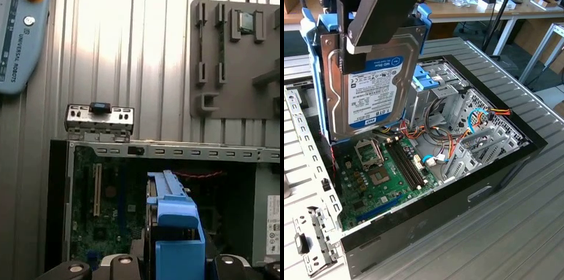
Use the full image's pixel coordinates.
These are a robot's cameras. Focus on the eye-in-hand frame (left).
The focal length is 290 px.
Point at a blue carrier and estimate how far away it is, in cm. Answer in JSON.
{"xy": [171, 231], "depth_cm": 11.7}
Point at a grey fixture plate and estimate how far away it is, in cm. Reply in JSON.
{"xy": [243, 57], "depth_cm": 53.4}
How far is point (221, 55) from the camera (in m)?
0.516
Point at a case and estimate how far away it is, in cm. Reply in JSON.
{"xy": [59, 198], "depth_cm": 33.2}
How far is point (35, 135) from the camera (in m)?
0.495
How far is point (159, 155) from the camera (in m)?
0.346
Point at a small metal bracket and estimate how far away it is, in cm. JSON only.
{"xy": [99, 116], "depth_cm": 38.1}
